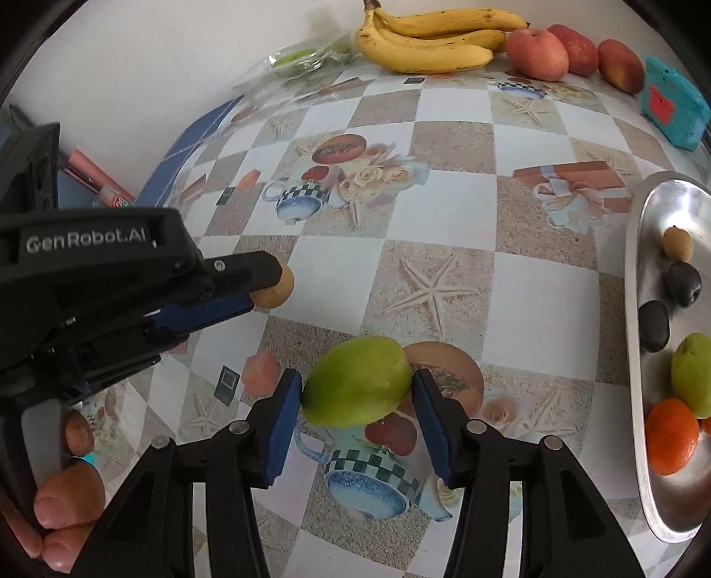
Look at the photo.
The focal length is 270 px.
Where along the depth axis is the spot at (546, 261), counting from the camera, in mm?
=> around 122 mm
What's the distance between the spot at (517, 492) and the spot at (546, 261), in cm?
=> around 12.2 cm
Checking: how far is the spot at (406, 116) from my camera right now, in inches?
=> around 7.7 in
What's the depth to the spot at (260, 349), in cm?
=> around 17.0 cm
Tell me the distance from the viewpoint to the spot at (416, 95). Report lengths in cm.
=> around 20.3 cm
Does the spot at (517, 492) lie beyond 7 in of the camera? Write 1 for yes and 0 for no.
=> 0
